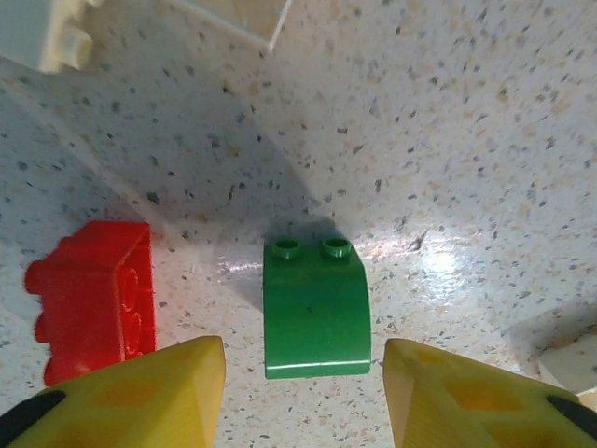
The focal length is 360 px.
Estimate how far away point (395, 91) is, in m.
0.11
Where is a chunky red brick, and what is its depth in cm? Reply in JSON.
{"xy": [91, 299], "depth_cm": 9.3}
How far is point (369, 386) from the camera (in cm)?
15.2
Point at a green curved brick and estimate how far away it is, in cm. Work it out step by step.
Pixel: (315, 308)
Edges: (314, 241), (318, 376)
Size in pixels = sqrt((318 - 314)**2 + (376 - 241)**2) = 135 px
Physical size ~ 4.3 cm
Distance = focal length * physical size / size in pixels = 360 * 4.3 / 135 = 11.5 cm
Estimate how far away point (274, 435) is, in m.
0.16
